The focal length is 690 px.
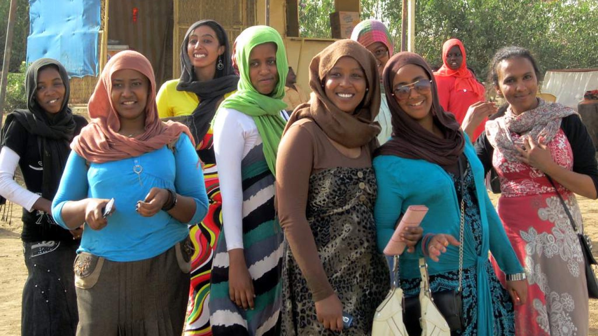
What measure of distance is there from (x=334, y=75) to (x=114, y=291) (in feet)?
4.07

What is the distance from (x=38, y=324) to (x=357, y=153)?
78.0 inches

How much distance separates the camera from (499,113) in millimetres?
3637

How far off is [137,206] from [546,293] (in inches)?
78.2

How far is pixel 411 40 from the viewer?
9312 millimetres

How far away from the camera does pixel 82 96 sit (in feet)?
34.4

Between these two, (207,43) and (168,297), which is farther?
(207,43)

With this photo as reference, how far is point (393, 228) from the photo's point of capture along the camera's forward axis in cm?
276

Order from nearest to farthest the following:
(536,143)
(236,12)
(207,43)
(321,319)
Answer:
(321,319) < (536,143) < (207,43) < (236,12)

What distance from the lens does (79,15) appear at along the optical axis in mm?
10000

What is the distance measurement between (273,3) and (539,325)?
9337 millimetres

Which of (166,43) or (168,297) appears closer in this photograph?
(168,297)

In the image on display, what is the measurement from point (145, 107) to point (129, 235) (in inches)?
21.9

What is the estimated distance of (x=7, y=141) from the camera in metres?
3.63

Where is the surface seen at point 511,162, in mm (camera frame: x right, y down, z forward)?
(1047, -28, 3395)

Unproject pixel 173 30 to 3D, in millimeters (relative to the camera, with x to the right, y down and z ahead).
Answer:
(-2304, -2508, 12633)

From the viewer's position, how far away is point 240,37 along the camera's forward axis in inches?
131

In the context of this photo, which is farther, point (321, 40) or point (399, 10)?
point (399, 10)

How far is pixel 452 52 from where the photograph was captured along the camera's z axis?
6711mm

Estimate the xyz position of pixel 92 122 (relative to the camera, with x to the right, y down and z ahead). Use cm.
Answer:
(-90, -20, 300)

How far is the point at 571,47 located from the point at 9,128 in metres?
18.4

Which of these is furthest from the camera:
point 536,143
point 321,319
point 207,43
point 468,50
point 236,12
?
point 468,50

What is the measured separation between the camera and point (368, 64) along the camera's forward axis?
2.80 meters
